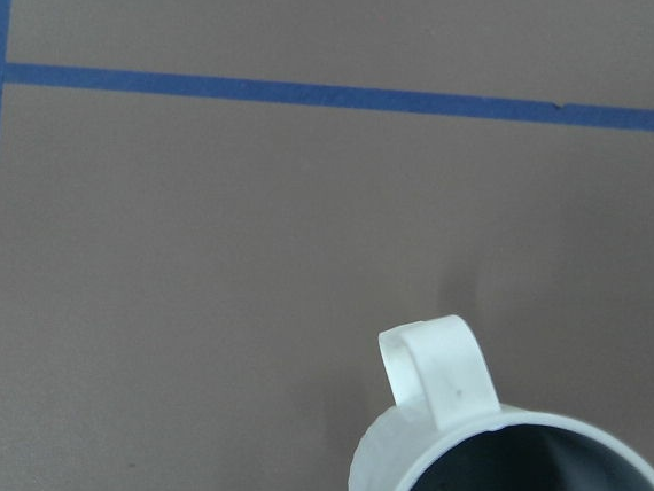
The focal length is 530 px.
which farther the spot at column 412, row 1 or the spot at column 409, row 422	spot at column 412, row 1
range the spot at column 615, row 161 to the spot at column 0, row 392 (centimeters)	31
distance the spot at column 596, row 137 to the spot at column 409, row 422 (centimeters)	16
